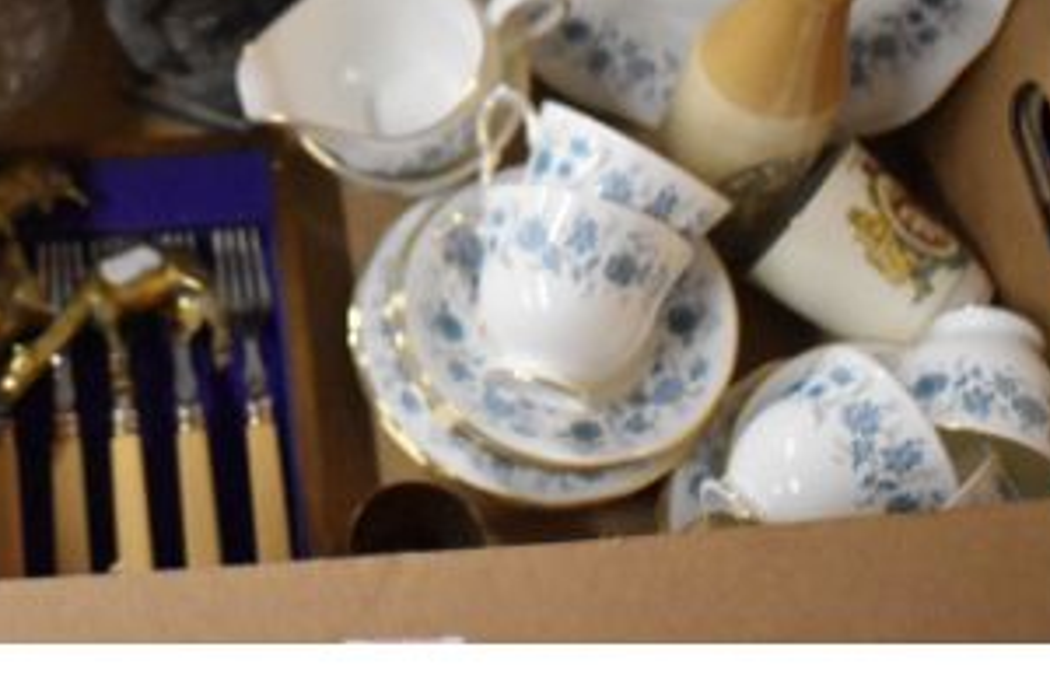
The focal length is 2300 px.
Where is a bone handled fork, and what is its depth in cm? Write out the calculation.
Position in the image: (257, 386)
Endpoints: (236, 229), (278, 561)
Span in the image = sqrt((278 - 236)^2 + (561 - 229)^2) = 335 px
True span: about 14.9 cm
Distance from the camera = focal length * true span / span in the image = 2300 * 14.9 / 335 = 102.3 cm
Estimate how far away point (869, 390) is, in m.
0.873
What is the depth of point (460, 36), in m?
1.011
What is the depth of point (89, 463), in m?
0.993
